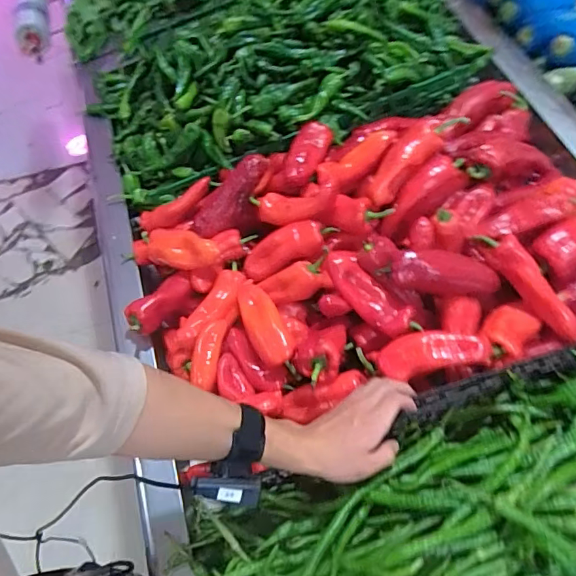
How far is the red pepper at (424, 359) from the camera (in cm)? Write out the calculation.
Opposite edges: (375, 365), (486, 340)
True size ≈ 14.3 cm
Size in the image = sqrt((486 - 375)^2 + (365 - 340)^2) = 114 px
Focal length ≈ 480 px
Depth = focal length * true size / size in the image = 480 * 14.3 / 114 = 60.2 cm
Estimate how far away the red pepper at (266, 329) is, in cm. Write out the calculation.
Opposite edges: (242, 283), (286, 364)
True size ≈ 12.8 cm
Size in the image = sqrt((286 - 242)^2 + (364 - 283)^2) = 92 px
Depth = focal length * true size / size in the image = 480 * 12.8 / 92 = 66.8 cm
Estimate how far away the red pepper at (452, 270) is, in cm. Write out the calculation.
Opposite edges: (391, 270), (499, 277)
True size ≈ 14.2 cm
Size in the image = sqrt((499 - 391)^2 + (277 - 270)^2) = 108 px
Depth = focal length * true size / size in the image = 480 * 14.2 / 108 = 63.1 cm
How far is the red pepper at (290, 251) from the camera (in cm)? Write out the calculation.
Opposite edges: (243, 265), (327, 231)
True size ≈ 13.6 cm
Size in the image = sqrt((327 - 243)^2 + (265 - 231)^2) = 91 px
Depth = focal length * true size / size in the image = 480 * 13.6 / 91 = 71.7 cm
